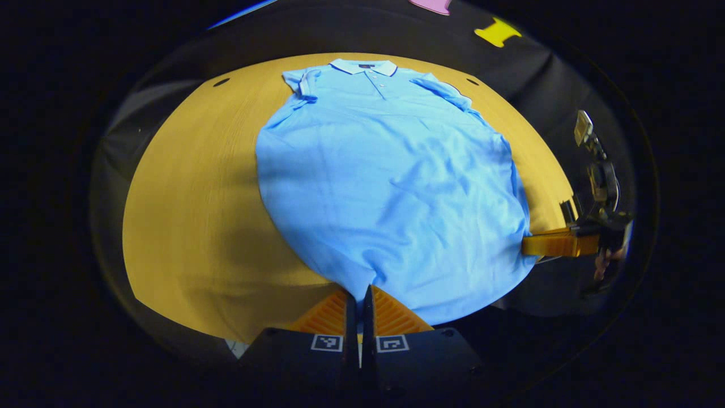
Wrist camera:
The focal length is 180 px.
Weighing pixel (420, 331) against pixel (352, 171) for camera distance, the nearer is pixel (420, 331).
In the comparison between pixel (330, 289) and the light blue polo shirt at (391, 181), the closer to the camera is pixel (330, 289).
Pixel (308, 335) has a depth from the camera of 6.2 centimeters.
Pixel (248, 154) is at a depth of 17.8 centimeters.
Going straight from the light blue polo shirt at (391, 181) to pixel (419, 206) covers 4.3 centimeters.
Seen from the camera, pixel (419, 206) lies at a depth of 18.3 centimeters.
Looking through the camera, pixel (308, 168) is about 18.1 centimeters away.
